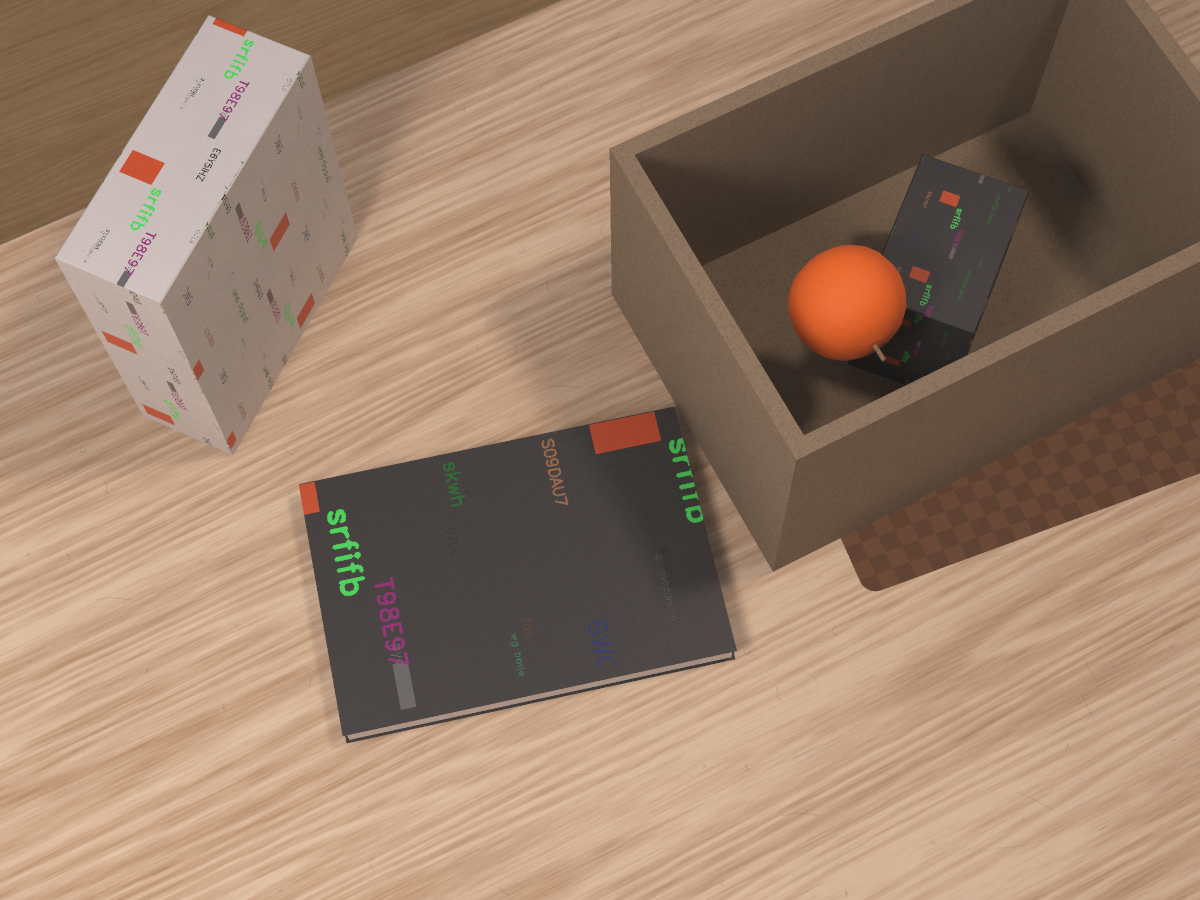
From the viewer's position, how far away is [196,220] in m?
1.009

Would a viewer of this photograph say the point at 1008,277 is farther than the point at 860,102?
Yes

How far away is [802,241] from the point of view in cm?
122.3

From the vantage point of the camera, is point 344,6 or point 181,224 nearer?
point 181,224

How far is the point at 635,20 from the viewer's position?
1.289m

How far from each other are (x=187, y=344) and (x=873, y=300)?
0.359 metres

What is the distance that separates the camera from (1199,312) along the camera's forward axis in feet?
3.637

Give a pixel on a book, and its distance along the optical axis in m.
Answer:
(513, 574), 1.129 m

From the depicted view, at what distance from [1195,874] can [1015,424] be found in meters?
0.262

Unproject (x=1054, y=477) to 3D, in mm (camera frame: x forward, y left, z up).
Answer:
(1166, -264, -16)

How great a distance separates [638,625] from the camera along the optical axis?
1.117 metres

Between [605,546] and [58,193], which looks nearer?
[605,546]

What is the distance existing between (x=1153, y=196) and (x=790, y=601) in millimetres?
314

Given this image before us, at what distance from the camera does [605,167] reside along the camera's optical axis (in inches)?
49.15

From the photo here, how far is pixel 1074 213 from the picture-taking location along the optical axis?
1228 millimetres

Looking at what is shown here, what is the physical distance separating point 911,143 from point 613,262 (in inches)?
7.85

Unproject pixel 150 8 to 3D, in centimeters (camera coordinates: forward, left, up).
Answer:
(240.7, 53.9, 53.0)

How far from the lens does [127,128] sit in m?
2.344
